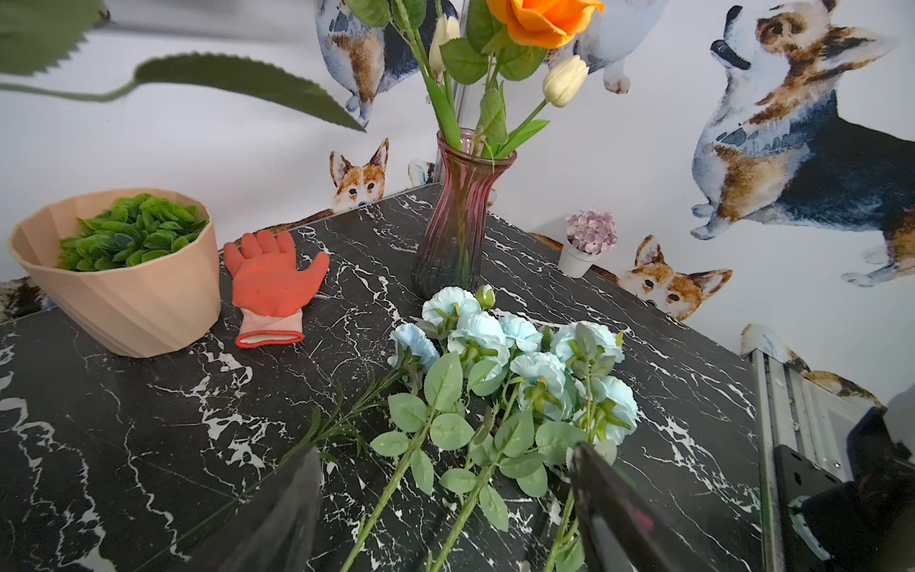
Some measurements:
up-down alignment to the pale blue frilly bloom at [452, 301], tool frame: Down by 11.8 centimetres
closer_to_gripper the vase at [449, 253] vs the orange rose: The orange rose
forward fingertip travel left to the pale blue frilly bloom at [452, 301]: 28.8 centimetres
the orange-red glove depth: 39.8 centimetres
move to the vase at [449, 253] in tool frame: Right by 0.2 centimetres, down by 7.5 centimetres, forward by 33.1 centimetres
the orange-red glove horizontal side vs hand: Left
